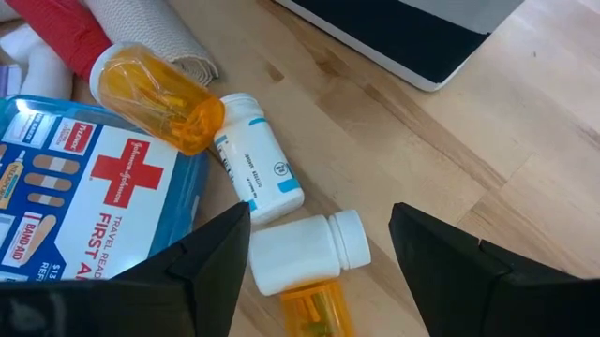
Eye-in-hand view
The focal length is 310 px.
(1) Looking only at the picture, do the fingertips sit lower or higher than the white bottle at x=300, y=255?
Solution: higher
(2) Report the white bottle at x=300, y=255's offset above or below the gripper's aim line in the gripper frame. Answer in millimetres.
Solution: 58 down
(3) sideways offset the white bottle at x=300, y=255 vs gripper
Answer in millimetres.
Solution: 10 left
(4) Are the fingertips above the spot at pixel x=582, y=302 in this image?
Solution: yes
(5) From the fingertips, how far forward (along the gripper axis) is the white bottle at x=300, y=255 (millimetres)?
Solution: 58
